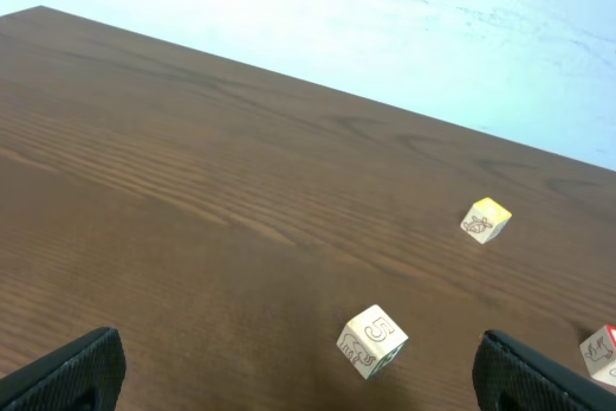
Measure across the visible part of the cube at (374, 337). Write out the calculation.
Real span ≈ 3.7 cm
Edges: (349, 358), (393, 322)
Apparent span = √((393 - 349)² + (358 - 322)²) = 57 px
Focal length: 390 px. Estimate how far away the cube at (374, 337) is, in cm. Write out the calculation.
Depth = focal length × real span / apparent span = 390 × 3.7 / 57 = 25.3 cm
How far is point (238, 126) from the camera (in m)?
0.451
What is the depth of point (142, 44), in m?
0.574
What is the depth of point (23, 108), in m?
0.394
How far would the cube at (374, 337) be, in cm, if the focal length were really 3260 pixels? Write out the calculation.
Depth = focal length × real span / apparent span = 3260 × 3.7 / 57 = 211.6 cm
